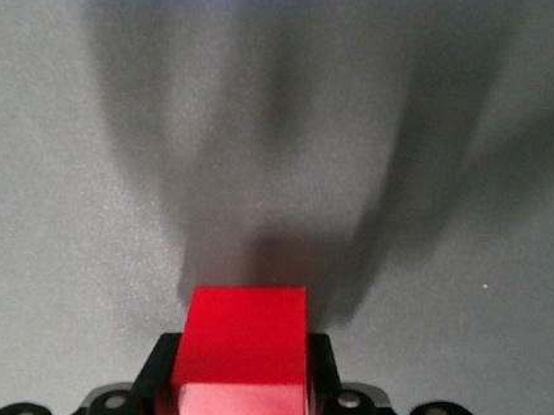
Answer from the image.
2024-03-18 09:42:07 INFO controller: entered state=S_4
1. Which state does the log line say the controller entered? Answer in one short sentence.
The controller entered state S_4.
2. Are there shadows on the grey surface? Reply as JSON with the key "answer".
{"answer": "yes"}
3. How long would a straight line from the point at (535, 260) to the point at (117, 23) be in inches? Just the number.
5.1
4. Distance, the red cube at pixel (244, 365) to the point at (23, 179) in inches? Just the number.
3.1
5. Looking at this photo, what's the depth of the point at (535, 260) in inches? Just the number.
5.7
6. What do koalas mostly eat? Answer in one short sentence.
Koalas mostly eat eucalyptus leaves.
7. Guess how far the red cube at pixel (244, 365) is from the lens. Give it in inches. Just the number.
5.2
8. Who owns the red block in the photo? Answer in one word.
Unknown
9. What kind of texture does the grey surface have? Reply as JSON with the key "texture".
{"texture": "fine speckles"}
